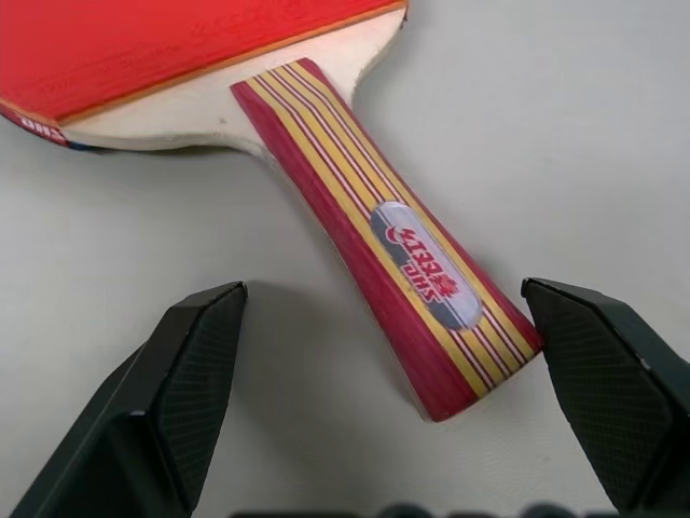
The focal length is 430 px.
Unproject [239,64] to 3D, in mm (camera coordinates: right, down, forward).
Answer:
(-28, -54, 118)

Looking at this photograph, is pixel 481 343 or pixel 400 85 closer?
pixel 481 343

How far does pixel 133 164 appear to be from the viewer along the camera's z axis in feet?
0.380

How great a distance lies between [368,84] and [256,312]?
0.085 metres

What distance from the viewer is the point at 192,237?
0.109 m

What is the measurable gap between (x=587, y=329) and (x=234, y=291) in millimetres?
67

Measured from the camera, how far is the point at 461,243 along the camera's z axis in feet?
0.391

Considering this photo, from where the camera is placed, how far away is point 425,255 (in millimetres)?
94

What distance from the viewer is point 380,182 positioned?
0.101 m

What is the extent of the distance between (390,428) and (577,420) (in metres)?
0.039

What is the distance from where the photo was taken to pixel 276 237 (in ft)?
0.370

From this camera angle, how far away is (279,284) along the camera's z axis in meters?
0.107

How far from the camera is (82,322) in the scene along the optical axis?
0.096m

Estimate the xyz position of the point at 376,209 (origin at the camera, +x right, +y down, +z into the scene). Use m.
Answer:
(0.009, -0.011, 0.097)

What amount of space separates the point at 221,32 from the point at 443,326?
0.100 m

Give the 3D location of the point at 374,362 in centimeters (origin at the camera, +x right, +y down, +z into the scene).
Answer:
(0.9, 2.5, 10.4)

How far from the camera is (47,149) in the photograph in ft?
0.368

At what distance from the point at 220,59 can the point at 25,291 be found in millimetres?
76

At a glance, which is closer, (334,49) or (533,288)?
(533,288)

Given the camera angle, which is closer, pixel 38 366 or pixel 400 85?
pixel 38 366

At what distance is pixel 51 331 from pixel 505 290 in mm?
112
